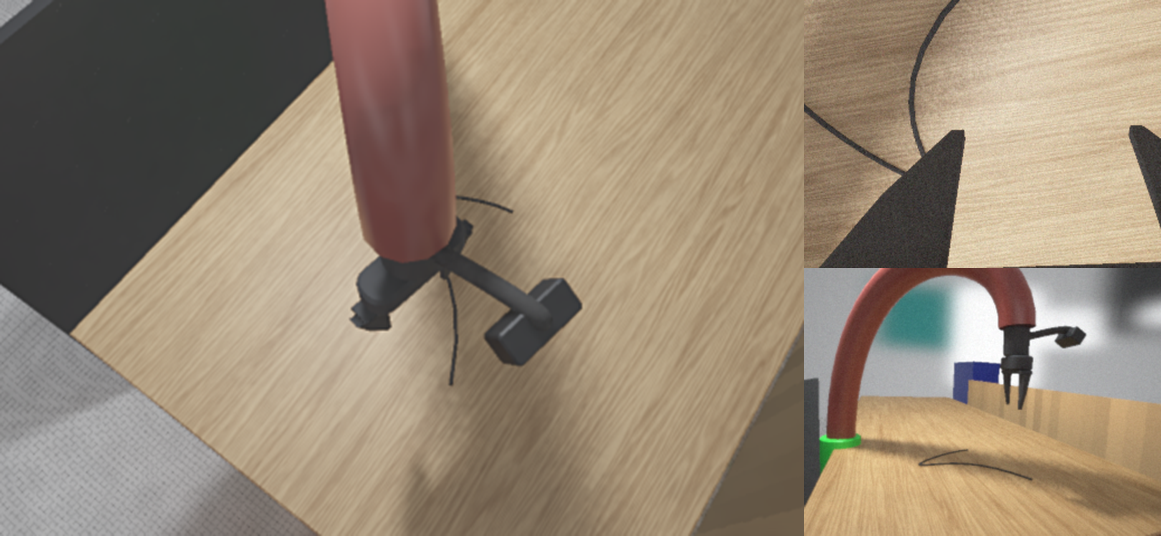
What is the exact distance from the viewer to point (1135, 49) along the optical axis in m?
0.271

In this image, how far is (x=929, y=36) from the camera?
27.4cm

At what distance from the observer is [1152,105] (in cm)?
30.0

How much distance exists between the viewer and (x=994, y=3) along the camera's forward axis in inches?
10.20

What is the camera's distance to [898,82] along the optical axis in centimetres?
30.4

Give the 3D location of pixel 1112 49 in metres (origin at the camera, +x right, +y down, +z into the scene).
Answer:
(0.092, -0.059, 0.273)

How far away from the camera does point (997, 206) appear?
0.381 metres

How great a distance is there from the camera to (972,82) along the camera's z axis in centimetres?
29.9

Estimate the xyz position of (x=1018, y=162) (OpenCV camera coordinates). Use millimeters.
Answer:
(31, 23, 346)

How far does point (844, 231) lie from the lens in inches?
16.30

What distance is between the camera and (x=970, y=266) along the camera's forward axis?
43.9 cm
